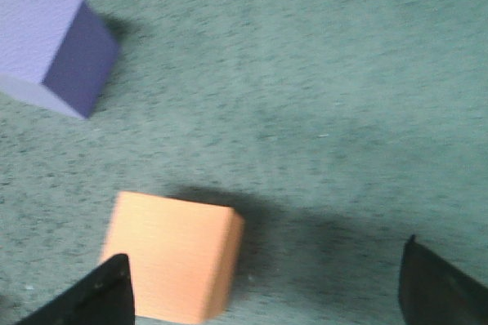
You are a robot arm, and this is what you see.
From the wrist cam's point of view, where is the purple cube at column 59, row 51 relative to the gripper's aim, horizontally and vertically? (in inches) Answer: 4.7 inches left / 2.0 inches up
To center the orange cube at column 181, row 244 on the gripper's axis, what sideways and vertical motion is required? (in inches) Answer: 1.7 inches left / 1.5 inches down
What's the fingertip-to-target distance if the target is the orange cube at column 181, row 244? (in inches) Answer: 3.8 inches
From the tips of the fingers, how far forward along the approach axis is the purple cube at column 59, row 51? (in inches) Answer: 5.8 inches
